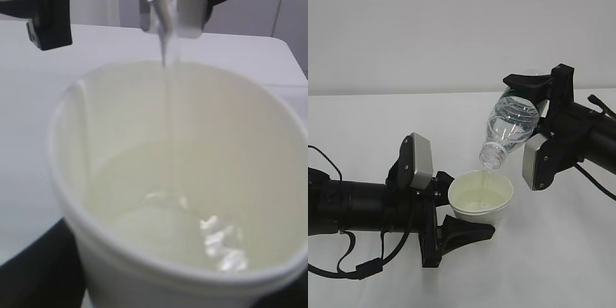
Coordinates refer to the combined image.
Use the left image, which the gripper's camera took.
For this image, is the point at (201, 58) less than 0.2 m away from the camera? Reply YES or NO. NO
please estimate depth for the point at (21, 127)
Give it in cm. 29.5 cm
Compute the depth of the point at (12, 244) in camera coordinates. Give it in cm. 20.3 cm
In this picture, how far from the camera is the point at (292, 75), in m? 0.388 m
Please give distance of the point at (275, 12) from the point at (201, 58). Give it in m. 0.854 m
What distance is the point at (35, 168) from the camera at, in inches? 10.0 in
